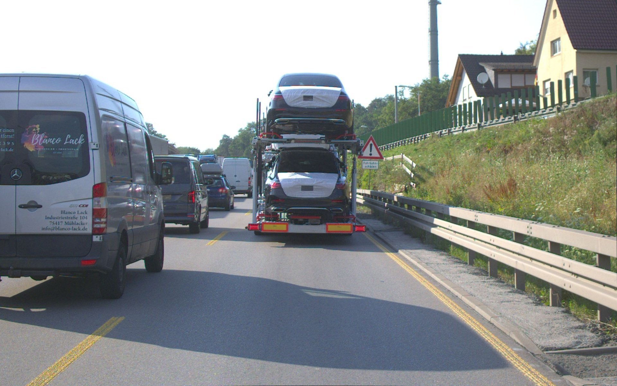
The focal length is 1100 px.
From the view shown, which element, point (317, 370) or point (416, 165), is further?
point (416, 165)

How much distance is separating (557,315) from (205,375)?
4583 mm

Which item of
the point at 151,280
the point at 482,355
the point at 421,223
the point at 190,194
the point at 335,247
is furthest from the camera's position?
the point at 190,194

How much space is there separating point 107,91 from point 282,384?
18.5ft

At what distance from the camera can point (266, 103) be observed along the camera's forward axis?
90.3 ft

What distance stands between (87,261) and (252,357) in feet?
10.2

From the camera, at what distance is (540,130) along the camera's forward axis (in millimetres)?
50596

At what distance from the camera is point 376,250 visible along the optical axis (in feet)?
73.8

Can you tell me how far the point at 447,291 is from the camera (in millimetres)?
14514

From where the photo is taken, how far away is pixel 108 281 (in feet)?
40.9

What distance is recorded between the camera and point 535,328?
10655 mm

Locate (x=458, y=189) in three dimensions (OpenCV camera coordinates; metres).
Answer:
(5.42, 0.00, 39.37)

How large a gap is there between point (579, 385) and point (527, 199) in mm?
21966

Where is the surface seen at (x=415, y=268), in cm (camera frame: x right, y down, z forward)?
(179, 129, 1796)

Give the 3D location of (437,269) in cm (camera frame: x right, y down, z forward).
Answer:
(204, 124, 1718)

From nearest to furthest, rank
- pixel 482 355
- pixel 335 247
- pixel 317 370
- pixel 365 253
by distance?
pixel 317 370 → pixel 482 355 → pixel 365 253 → pixel 335 247

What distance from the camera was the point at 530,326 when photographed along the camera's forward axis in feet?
35.2

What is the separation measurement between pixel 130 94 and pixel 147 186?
3.99 ft

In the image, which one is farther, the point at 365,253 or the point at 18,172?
the point at 365,253

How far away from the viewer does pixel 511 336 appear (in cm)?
1049

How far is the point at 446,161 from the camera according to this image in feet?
169

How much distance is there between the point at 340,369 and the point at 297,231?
47.0 ft

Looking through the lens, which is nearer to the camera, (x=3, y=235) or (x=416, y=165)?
(x=3, y=235)
